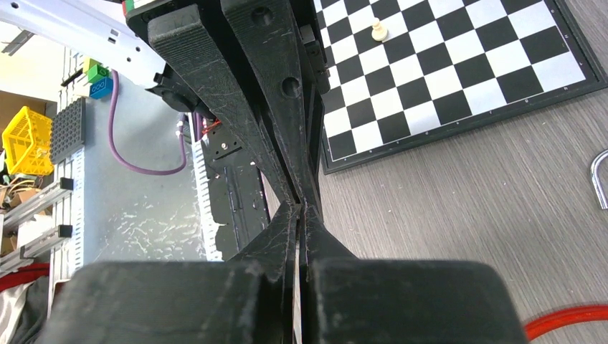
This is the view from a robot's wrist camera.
### Check which of the spot at (144, 147) and the spot at (279, 135) is farther from the camera.
Options: the spot at (144, 147) | the spot at (279, 135)
the spot at (144, 147)

### What's the depth to the spot at (49, 67)?
Options: 76 inches | 35 inches
35 inches

### How far is the spot at (520, 89) from me, looking through this camera?
Options: 24 inches | 44 inches | 13 inches | 7 inches
13 inches

### How far off is the spot at (382, 65) from whoever took this picture?
Options: 25 inches | 7 inches | 17 inches | 11 inches
17 inches

### Of the spot at (346, 84) and the spot at (243, 187), which sits deeper in the scene?
Options: the spot at (346, 84) | the spot at (243, 187)
the spot at (243, 187)

### how far is the spot at (144, 147) from the spot at (49, 67) in real life
Options: 15 inches | 22 inches | 32 inches | 10 inches
22 inches

### Length of the straight line joining the spot at (346, 84) and the spot at (520, 89)?
Options: 4 inches | 8 inches | 1 inch | 2 inches
8 inches

